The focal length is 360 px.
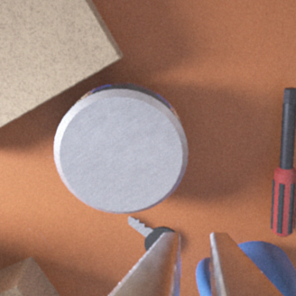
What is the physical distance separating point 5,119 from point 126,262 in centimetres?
14.6

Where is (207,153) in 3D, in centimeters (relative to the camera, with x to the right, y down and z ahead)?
(4.4, 0.4, 26.7)

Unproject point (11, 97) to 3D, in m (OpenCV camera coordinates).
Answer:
(-0.082, -0.031, 0.228)

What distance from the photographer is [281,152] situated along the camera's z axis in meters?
0.255

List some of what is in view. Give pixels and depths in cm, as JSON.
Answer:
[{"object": "key", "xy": [148, 231], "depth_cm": 28.5}, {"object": "screwdriver", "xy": [286, 170], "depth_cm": 25.6}, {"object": "can", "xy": [121, 149], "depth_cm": 22.9}]

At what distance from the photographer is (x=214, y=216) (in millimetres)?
284

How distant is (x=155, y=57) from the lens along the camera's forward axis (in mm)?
245

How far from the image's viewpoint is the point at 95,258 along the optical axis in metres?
0.296

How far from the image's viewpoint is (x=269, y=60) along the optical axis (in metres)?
0.245

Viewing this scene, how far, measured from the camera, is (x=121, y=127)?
0.737 ft

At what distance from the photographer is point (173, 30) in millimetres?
240

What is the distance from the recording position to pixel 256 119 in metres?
0.259
